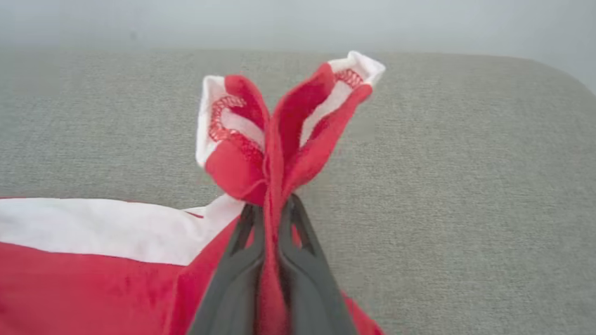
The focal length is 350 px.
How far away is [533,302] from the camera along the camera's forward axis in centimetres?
20.0

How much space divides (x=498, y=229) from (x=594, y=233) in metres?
0.07

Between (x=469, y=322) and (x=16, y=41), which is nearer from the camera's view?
(x=469, y=322)

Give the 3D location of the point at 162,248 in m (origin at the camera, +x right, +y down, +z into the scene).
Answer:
(-0.078, 0.046, 0.188)

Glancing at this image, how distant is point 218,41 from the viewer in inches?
19.59

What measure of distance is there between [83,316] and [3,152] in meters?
0.16

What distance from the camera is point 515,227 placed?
229 millimetres

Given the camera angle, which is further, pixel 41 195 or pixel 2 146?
pixel 2 146

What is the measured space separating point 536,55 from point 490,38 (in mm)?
87

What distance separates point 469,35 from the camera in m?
0.49

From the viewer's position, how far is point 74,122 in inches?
10.15

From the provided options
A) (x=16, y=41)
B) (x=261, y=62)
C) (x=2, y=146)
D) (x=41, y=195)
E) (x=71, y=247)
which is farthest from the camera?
(x=16, y=41)

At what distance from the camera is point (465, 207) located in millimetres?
234

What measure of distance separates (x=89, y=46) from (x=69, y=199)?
38.1 centimetres

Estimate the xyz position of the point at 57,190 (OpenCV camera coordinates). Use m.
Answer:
(-0.161, 0.015, 0.220)

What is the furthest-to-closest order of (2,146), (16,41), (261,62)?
(16,41) → (261,62) → (2,146)

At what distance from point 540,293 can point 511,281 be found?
0.062 ft

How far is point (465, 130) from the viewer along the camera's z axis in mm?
281

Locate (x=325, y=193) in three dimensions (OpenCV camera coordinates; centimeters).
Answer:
(1.9, 1.8, 23.0)

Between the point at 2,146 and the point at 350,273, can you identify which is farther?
the point at 2,146

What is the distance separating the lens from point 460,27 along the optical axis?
19.03 inches

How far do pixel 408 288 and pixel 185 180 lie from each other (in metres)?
0.16

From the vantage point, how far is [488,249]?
0.712 feet
